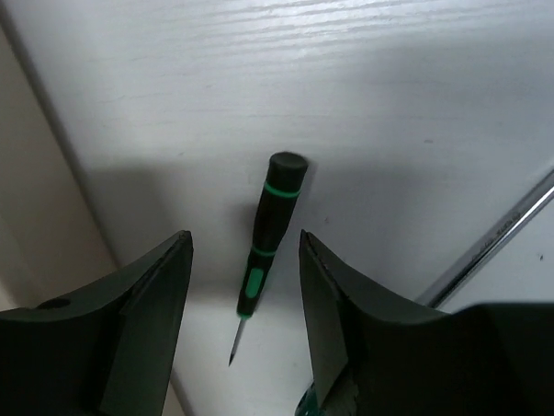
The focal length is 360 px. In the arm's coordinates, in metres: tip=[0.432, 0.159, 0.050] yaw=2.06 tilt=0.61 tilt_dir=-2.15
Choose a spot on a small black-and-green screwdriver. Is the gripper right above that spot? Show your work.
Small black-and-green screwdriver: pixel (266, 243)
Going straight down, the gripper lands at: (260, 222)
Offset right in the picture ≈ 0.003 m
Offset up in the picture ≈ -0.011 m
Picture right, in the arm's axes = (cos(yaw), sin(yaw)) = (cos(2.06), sin(2.06)) = (-0.470, 0.883)
Picture up, in the arm's axes = (-sin(yaw), cos(yaw)) = (-0.883, -0.470)
Move = offset right · picture right + offset up · picture up = 0.003 · (-0.470, 0.883) + (-0.011) · (-0.883, -0.470) = (0.008, 0.008) m
Target = tip + move = (0.432, 0.159) + (0.008, 0.008) = (0.440, 0.167) m
Distance to move = √(0.008² + 0.008²) = 0.011 m
Lined up (within 0.02 m)? 0.011 < 0.02, so yes
